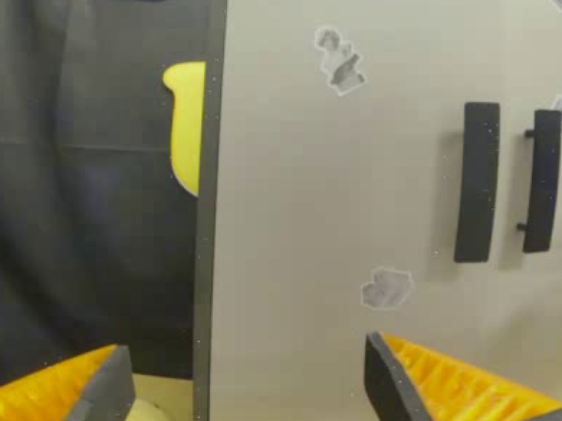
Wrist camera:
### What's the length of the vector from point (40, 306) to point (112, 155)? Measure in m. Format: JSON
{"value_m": 0.410}

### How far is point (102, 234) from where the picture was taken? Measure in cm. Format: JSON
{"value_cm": 87.2}

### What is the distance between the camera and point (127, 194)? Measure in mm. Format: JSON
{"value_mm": 867}

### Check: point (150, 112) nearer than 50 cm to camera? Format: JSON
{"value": false}

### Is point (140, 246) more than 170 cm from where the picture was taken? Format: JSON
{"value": false}

